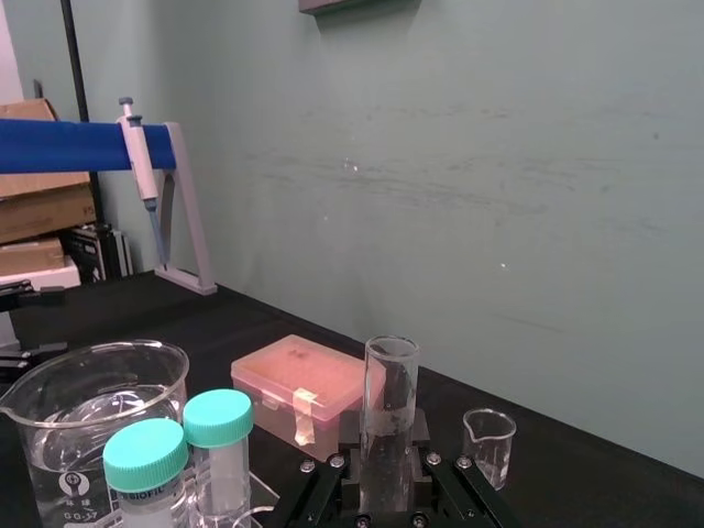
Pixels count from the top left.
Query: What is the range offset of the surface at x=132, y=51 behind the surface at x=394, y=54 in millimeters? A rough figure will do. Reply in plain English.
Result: Relative to the surface at x=394, y=54, the surface at x=132, y=51 is further back by 582 mm.
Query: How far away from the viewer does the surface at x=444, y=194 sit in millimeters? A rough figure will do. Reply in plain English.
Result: Measured from the camera, the surface at x=444, y=194 is 752 mm away.
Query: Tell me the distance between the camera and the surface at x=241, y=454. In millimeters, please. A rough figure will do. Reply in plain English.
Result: The distance from the camera to the surface at x=241, y=454 is 223 mm.
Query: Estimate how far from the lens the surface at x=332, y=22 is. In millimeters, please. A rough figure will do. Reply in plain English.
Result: The surface at x=332, y=22 lies at roughly 821 mm from the camera.
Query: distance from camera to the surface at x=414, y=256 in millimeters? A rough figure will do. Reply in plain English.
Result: The camera is separated from the surface at x=414, y=256 by 828 mm.
